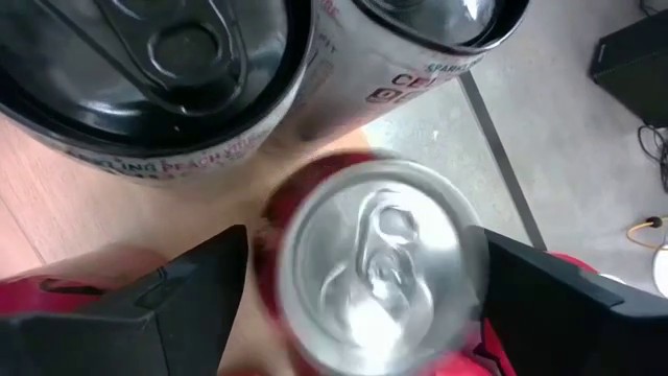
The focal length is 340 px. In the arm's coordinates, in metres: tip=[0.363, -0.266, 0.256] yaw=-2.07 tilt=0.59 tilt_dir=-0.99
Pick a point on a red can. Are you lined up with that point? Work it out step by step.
Red can: pixel (377, 260)
Where the gripper would land: (364, 243)
Offset right in the image ~ -0.011 m (as if seen from straight overhead; perspective puts the point's pixel right of the landing spot)
Offset up in the image ~ -0.004 m
Image right, in the arm's axes = (cos(yaw), sin(yaw)) = (cos(-2.07), sin(-2.07)) = (-0.479, -0.878)
Image up, in the arm's axes = (-sin(yaw), cos(yaw)) = (0.878, -0.479)
Move = offset right * image right + offset up * image up = -0.011 * (-0.479, -0.878) + (-0.004) * (0.878, -0.479) = (0.002, 0.012) m
Goal = tip + move = (0.363, -0.266) + (0.002, 0.012) = (0.365, -0.254) m
Distance to move = sqrt(0.002**2 + 0.012**2) = 0.012 m
Lined up (within 0.02 m)? 0.012 < 0.02, so yes
